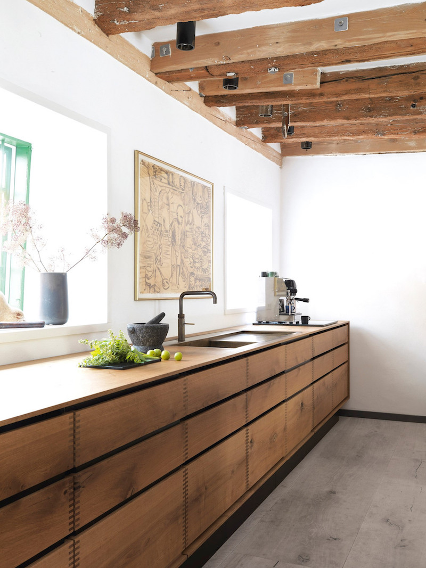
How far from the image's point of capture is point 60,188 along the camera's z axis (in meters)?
2.84

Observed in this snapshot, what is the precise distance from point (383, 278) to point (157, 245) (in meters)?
2.82

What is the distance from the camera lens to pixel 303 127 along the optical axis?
485 centimetres

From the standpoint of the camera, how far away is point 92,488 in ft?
5.19

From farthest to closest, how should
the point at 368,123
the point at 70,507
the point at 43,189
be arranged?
the point at 368,123 > the point at 43,189 > the point at 70,507

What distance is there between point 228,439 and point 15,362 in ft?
3.39

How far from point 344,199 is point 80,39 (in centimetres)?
346

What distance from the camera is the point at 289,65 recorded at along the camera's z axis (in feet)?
10.4

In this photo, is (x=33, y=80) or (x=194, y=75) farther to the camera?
(x=194, y=75)

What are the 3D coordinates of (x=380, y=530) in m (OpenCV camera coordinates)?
(0.88, 1.29, 2.76)

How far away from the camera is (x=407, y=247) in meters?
5.14

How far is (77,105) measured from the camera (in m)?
2.57

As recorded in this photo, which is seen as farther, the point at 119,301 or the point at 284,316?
the point at 284,316

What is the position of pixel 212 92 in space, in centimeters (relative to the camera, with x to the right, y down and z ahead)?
(0, -137, 378)

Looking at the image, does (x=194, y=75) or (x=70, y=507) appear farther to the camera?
(x=194, y=75)

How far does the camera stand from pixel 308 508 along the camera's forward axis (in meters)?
3.05

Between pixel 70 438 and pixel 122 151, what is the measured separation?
1858 millimetres

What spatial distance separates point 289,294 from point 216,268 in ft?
3.12

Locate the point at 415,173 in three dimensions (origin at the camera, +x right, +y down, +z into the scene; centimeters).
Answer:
(197, -108, 511)

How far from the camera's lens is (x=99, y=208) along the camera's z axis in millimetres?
2787

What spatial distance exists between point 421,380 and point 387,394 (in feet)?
1.14

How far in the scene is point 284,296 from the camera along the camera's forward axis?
4793 mm

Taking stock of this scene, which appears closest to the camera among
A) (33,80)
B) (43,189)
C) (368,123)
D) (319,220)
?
(33,80)
